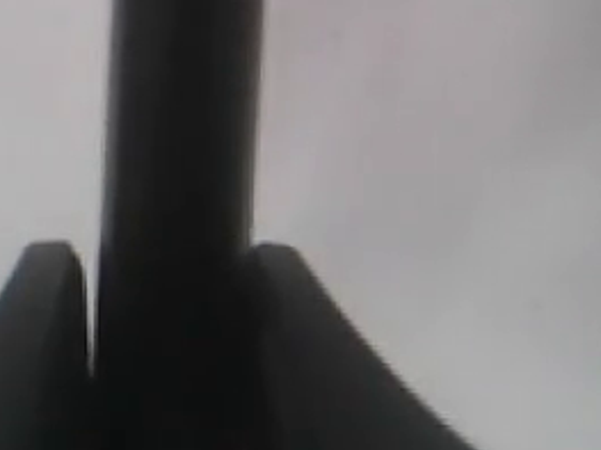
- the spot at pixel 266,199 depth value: 0.154 m
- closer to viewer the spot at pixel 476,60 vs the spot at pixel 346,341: The spot at pixel 346,341
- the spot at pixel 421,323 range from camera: 0.168 m
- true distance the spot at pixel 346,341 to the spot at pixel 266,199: 0.061 m
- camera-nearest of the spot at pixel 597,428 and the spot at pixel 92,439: The spot at pixel 92,439
